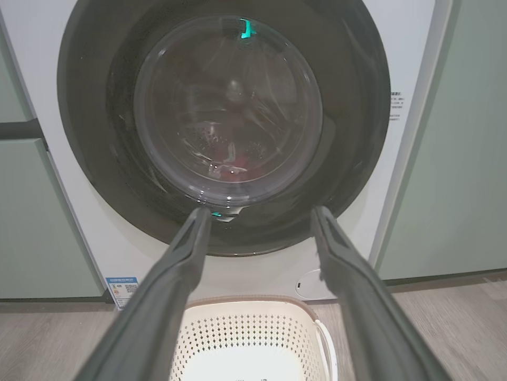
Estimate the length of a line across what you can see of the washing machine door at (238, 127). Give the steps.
True size ≈ 47.4 cm
Opposite edges: (65, 127), (386, 127)
Apparent size = 386 - 65 = 321 px
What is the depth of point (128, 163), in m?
0.422
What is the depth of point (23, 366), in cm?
54.5
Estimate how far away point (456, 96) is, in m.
0.429
